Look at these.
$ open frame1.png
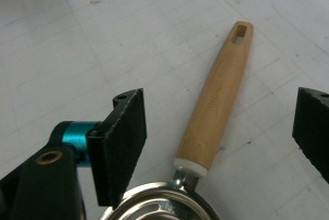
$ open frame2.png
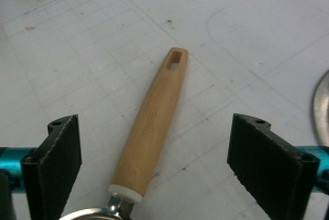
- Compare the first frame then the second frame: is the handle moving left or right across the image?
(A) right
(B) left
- B
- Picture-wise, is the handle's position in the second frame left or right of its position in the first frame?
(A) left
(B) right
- A
